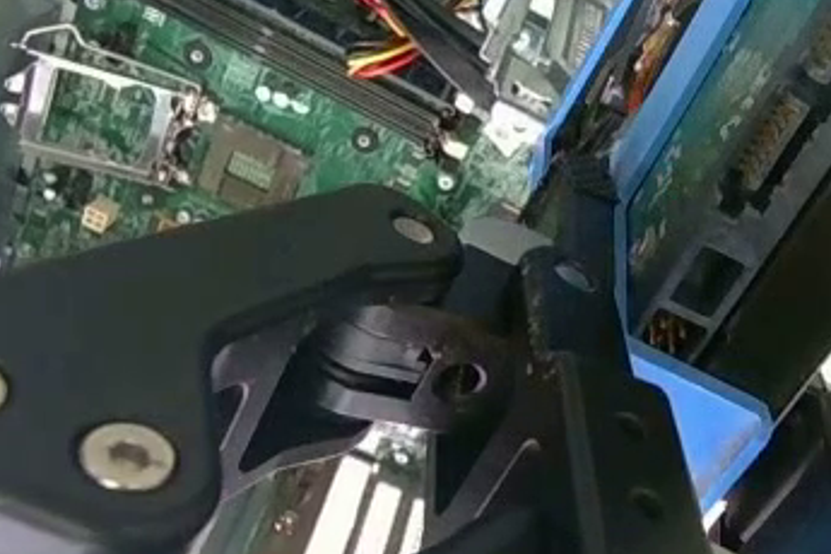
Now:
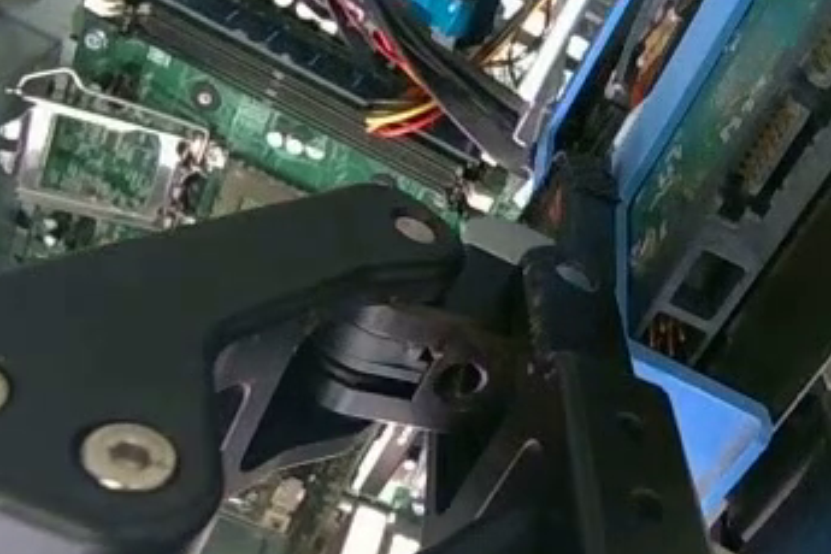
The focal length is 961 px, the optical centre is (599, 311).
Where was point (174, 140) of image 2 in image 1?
[168, 96]
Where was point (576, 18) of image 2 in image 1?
out of view
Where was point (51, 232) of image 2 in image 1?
[51, 186]
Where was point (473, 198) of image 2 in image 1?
[448, 146]
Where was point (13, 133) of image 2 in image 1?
[17, 86]
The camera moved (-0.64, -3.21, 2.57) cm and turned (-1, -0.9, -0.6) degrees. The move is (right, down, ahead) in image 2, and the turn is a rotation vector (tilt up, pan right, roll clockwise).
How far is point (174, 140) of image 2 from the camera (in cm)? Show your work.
Match in image 1: (168, 96)
Lens distortion: small
Without the rotation = (168, 96) rotated by (1, 0.9, 0.6) degrees = (187, 75)
Shift in y = 75 − 140 = -65 px
Pixels from centre = 75 − 311 = -236 px
Depth = (focal length × move down − pixels from centre × move ahead) / shift = (961 × (-3.21) − (-236) × 2.57) / (-65) = (-3084.81 − (-606.52)) / (-65) = -2478.29 / (-65) = 38.1 cm
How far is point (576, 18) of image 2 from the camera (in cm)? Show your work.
Match in image 1: out of view, so can't triangulate
Estimated depth ≈ 21.6 cm
